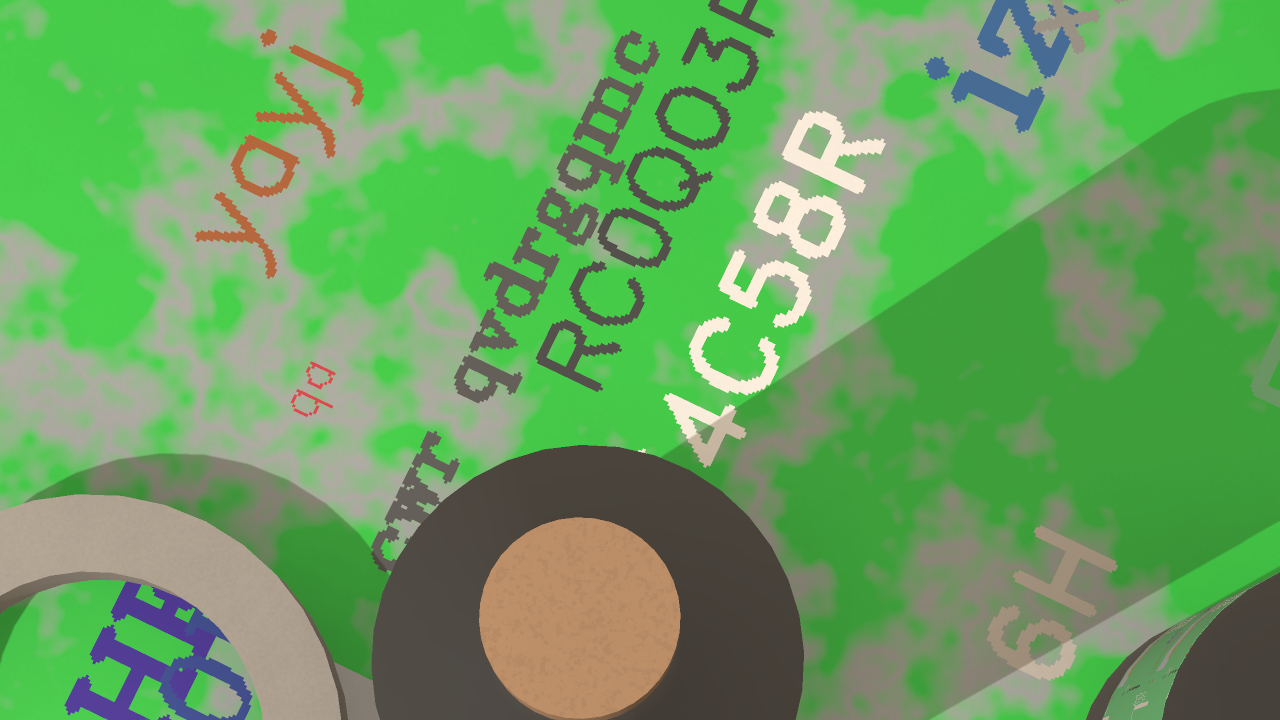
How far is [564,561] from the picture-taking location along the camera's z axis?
2.095 feet

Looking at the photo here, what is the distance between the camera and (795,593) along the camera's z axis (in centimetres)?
93.9

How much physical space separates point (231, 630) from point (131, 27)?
14.0 centimetres

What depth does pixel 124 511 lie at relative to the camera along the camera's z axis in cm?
91.7

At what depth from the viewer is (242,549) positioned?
91.6cm

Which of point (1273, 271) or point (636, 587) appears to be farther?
point (1273, 271)

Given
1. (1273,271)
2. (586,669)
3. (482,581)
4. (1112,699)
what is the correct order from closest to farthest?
(586,669) < (482,581) < (1112,699) < (1273,271)

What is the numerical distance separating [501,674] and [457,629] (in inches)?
3.08

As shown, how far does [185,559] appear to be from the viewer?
3.005 feet

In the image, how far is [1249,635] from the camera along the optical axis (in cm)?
74.3

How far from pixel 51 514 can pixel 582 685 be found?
1.000ft

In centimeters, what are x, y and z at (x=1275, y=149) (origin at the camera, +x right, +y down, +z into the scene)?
(14.1, -4.7, 95.2)

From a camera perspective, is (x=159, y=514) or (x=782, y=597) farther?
(x=159, y=514)

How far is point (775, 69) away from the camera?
37.55 inches

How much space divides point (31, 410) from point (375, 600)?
3.42 inches

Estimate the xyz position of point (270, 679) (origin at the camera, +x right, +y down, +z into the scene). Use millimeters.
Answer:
(-79, 68, 913)

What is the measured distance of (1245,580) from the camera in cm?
94.0
